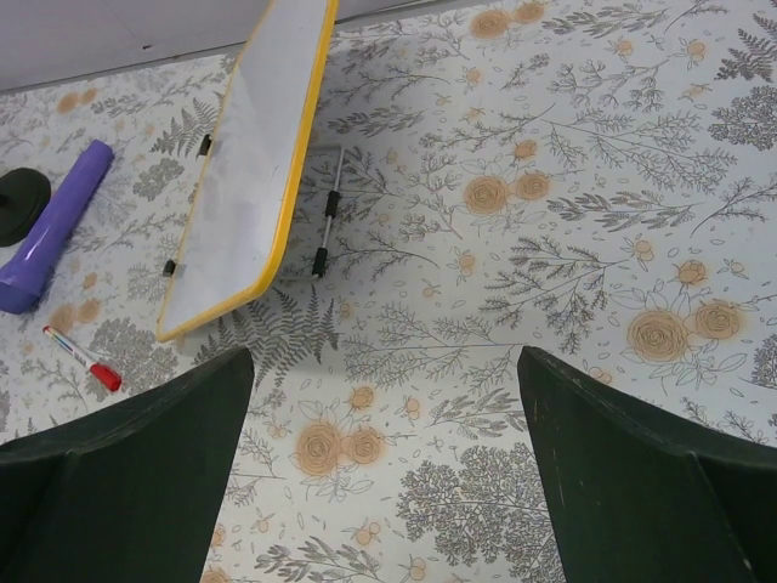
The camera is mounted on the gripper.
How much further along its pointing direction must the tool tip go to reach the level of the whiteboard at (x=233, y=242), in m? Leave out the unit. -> 0.15
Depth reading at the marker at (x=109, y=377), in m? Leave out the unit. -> 0.49
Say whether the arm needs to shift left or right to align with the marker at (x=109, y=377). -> left
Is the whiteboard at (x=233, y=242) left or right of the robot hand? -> left
